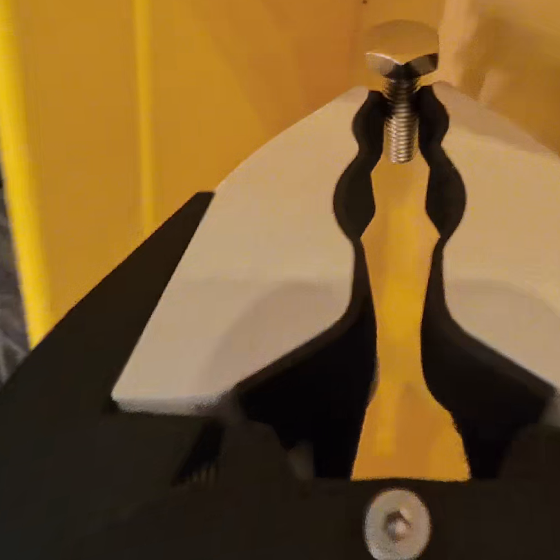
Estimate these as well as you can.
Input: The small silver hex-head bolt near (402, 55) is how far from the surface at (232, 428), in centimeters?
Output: 8.1
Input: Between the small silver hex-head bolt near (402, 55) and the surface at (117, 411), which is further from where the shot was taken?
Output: small silver hex-head bolt near (402, 55)
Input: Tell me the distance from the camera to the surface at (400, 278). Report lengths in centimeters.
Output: 19.9
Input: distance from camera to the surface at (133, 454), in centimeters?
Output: 6.9
